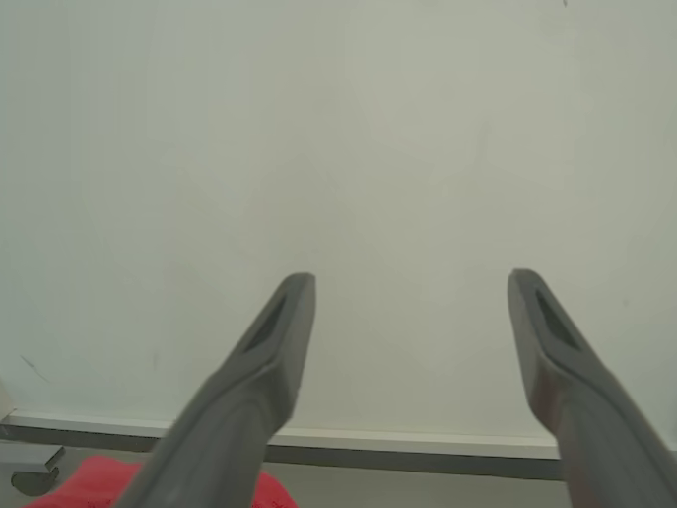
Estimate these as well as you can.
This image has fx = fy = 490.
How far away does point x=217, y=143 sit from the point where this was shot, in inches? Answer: 22.3
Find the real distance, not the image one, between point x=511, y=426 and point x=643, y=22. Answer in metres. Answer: 0.458
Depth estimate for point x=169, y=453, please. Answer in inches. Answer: 2.9
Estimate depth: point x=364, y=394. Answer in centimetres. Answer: 62.9
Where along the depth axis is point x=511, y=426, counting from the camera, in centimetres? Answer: 56.5
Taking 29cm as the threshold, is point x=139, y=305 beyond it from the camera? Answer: yes
